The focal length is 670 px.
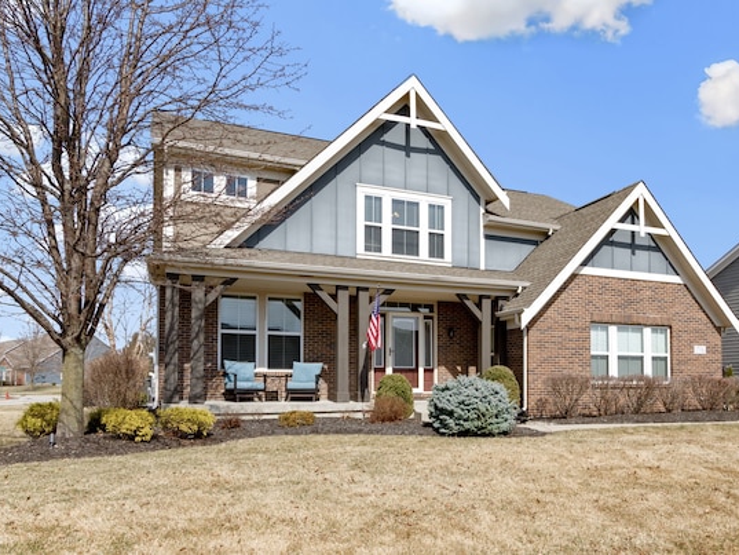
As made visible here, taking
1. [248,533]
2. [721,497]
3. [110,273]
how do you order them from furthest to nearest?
[110,273] → [721,497] → [248,533]

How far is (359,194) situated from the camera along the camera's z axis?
57.6ft

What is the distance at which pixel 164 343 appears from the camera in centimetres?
1589

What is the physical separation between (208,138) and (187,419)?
18.8ft

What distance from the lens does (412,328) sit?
1881 cm

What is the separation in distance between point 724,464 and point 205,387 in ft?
35.6

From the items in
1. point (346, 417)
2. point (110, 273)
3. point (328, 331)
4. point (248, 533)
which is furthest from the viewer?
point (328, 331)

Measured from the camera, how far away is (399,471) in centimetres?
906

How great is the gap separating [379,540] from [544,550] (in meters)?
1.55

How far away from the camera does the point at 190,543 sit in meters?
6.20

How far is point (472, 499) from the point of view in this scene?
7.80 m

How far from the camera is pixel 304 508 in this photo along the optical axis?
726 cm

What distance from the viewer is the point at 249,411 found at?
1402cm

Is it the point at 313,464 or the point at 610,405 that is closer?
the point at 313,464

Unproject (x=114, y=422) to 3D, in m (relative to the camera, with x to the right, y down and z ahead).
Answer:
(-4.22, 2.40, 11.25)

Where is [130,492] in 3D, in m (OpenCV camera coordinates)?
(-2.76, 2.47, 7.80)

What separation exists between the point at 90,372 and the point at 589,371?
13.4 meters

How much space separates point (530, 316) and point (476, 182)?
4.55m

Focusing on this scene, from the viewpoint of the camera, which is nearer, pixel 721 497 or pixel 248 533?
pixel 248 533

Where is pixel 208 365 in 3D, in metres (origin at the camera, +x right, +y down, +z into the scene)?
(-3.80, 2.08, 15.96)

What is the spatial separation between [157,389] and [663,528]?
516 inches

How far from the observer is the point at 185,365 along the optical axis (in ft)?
51.5
